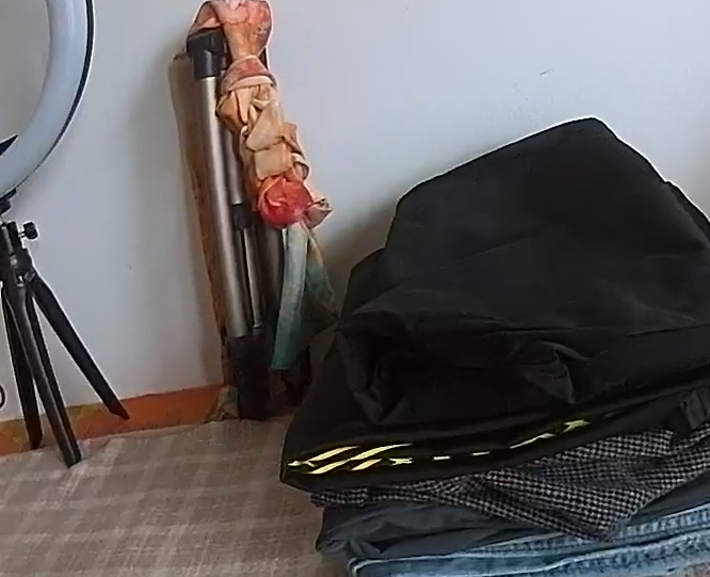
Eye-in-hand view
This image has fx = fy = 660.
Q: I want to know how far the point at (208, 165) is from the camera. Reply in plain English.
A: Its depth is about 463 mm.
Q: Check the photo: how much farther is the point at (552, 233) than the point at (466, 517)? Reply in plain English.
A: By about 77 mm.
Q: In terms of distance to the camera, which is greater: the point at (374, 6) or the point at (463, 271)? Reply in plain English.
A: Farther: the point at (374, 6)
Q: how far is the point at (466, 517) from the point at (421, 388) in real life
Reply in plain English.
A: I'd say 65 mm.
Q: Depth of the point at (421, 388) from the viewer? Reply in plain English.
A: Maybe 289 mm.
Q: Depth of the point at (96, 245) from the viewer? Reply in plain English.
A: I'd say 569 mm.
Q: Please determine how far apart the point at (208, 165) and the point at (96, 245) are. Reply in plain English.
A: About 172 mm.
